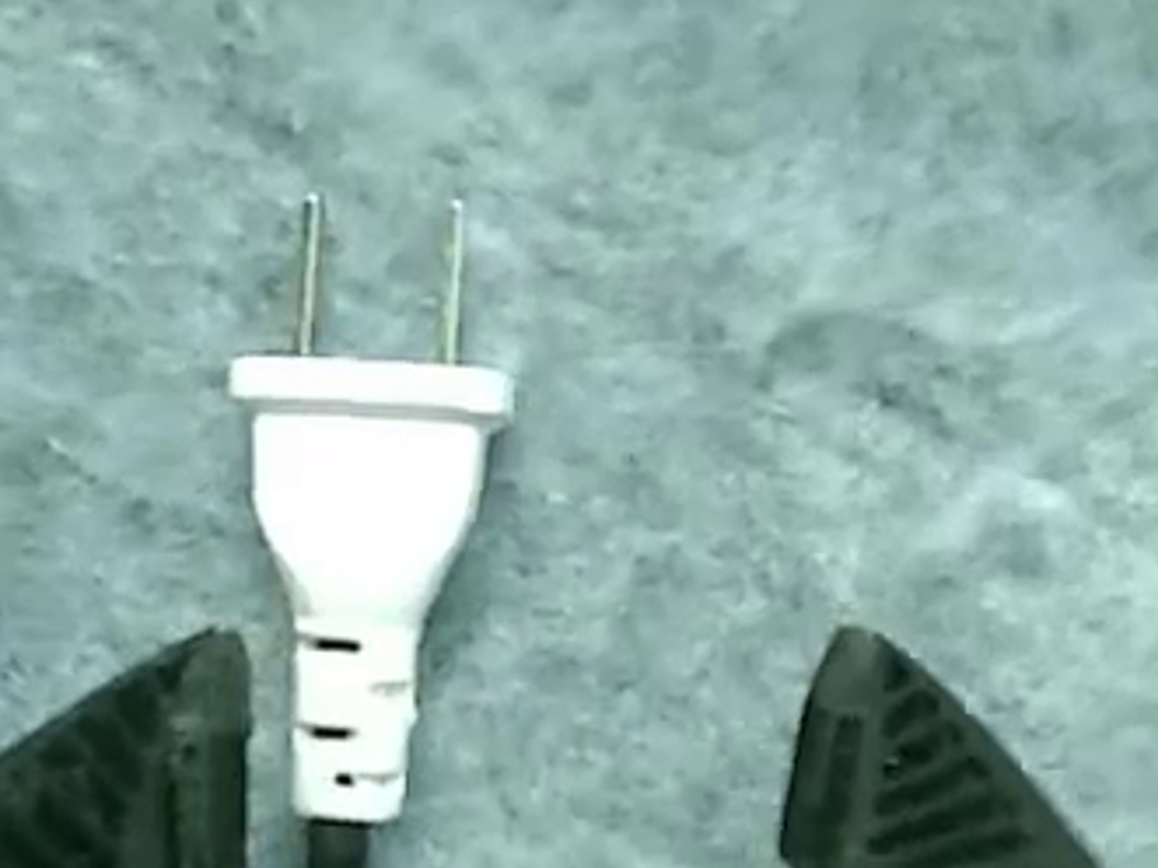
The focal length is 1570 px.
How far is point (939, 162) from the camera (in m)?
0.143
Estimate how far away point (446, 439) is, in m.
0.134
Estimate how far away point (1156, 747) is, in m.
0.138
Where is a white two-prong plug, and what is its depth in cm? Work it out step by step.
Location: (369, 449)
Endpoints: (259, 523), (480, 490)
Size in the image = √((480 − 259)² + (523 − 490)²) = 223 px
Real size ≈ 1.9 cm
Depth = focal length × real size / size in the image = 1570 × 1.9 / 223 = 13.4 cm
